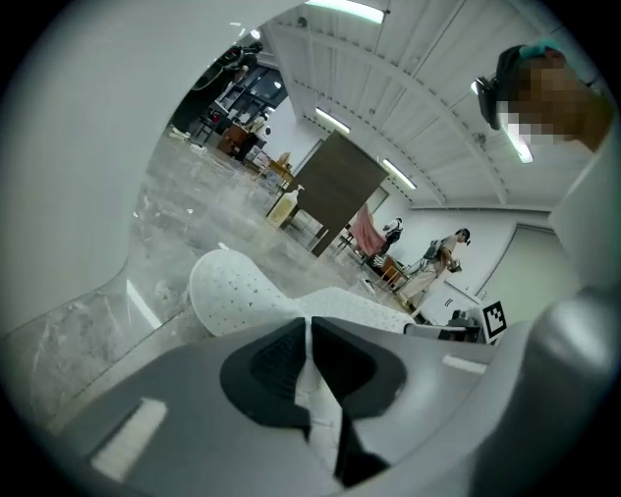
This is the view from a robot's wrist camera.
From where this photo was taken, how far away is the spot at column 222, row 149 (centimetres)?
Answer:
305.4 cm
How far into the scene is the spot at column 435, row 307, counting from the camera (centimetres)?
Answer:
171.0 cm
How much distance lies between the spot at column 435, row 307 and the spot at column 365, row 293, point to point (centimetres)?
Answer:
159.8 cm
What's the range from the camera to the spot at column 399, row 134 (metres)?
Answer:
2.668 m
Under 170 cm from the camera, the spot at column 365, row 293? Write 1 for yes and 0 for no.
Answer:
1
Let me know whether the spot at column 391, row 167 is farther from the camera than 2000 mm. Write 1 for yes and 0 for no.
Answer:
1
